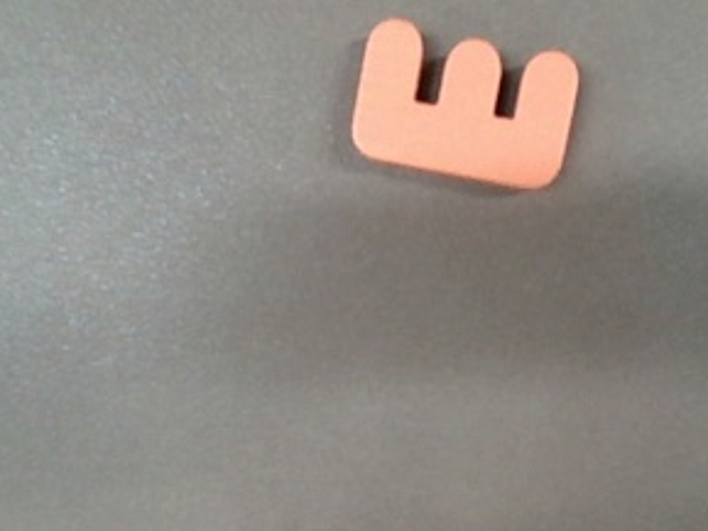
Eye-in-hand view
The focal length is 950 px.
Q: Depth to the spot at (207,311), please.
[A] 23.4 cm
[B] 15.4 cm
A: B
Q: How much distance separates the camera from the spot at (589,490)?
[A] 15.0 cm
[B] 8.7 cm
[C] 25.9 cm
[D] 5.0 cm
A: A
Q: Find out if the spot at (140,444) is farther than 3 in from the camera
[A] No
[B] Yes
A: B
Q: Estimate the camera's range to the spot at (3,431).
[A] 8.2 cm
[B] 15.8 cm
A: B
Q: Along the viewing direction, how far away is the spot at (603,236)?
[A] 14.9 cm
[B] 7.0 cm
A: A
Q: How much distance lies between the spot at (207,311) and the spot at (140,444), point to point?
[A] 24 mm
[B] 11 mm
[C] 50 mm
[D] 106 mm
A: A
